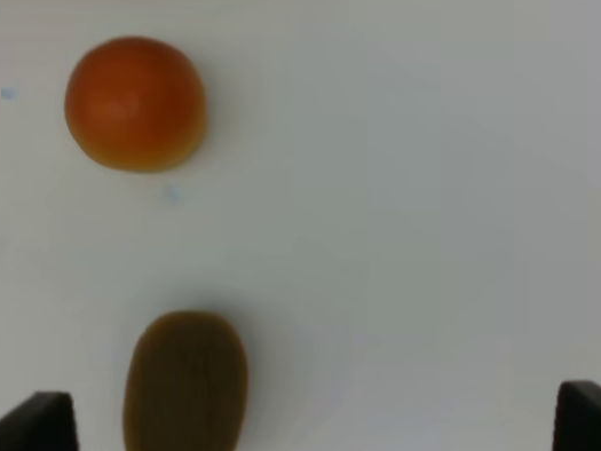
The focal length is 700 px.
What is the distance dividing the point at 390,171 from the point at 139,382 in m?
0.165

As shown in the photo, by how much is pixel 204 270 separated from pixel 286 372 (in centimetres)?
6.6

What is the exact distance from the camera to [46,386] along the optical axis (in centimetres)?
33.8

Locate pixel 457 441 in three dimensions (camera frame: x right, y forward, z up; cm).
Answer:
(7.7, 34.4, -10.7)

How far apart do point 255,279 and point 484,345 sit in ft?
0.394

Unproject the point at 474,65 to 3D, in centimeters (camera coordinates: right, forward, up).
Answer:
(9.3, 37.9, 8.5)

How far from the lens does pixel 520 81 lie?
378 millimetres

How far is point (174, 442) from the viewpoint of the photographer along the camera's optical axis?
292 mm

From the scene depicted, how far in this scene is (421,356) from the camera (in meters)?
0.349

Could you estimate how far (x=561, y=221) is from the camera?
36.4 cm

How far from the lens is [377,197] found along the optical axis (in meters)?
0.363

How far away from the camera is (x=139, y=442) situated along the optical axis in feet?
0.955

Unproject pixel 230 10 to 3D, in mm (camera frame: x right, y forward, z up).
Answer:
(-37, 379, 115)

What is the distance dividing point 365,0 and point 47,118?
0.180 meters

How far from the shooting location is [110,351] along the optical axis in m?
0.343

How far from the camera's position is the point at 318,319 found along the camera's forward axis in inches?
13.79

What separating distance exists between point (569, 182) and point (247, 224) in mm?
169

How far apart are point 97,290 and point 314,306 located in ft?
0.356
